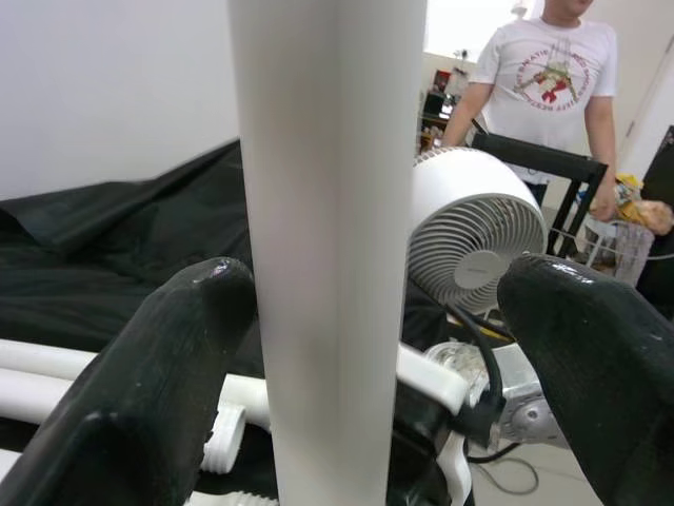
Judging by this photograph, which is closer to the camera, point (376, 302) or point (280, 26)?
point (280, 26)

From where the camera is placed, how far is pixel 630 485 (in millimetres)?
63

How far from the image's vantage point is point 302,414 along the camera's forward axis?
0.096m

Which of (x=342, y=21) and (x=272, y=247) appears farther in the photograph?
(x=272, y=247)

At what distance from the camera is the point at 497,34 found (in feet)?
3.647

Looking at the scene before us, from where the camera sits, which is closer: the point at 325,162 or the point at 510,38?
the point at 325,162

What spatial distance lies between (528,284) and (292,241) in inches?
2.01

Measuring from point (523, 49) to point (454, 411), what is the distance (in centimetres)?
113.8

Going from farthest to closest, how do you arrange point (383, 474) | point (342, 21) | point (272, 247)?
point (383, 474) → point (272, 247) → point (342, 21)

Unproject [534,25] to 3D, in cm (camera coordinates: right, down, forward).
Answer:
(48.7, -56.7, 107.6)

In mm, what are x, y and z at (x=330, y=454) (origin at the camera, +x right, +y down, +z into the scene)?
(-2, 47, 99)

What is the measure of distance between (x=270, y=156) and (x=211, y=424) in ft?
0.151

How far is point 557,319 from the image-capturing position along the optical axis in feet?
0.261

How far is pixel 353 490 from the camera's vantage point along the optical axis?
0.350 ft

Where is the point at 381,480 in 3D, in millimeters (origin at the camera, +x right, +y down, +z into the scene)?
(11, 61, 114)

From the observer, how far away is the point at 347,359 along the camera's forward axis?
85 mm

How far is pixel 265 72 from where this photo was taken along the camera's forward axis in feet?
0.211

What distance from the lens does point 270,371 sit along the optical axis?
0.321ft

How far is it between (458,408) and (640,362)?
0.451ft

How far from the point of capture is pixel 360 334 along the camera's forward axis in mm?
84

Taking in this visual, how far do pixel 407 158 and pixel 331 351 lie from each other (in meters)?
0.038

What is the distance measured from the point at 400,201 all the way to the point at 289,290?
0.086 ft

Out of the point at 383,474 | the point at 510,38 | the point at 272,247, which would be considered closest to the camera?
the point at 272,247
